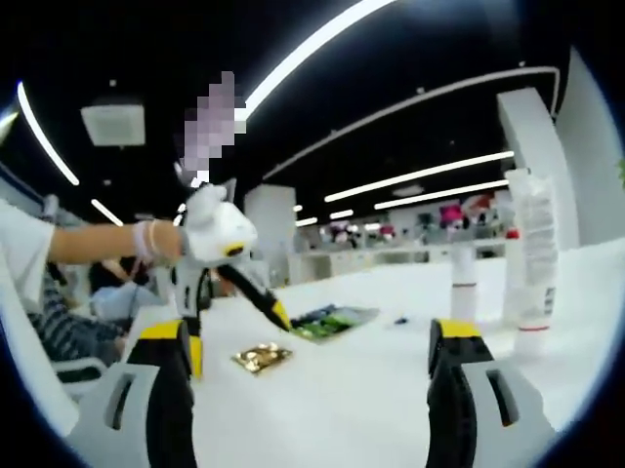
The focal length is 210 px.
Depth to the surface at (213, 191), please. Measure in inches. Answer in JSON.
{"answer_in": 7.6}

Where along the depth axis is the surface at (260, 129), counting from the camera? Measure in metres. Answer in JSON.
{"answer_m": 2.988}

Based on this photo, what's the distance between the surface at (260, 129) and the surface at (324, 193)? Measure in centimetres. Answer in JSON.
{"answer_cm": 264.0}

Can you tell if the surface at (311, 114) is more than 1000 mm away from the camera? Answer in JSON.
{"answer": true}

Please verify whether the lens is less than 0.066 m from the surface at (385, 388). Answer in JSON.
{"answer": false}

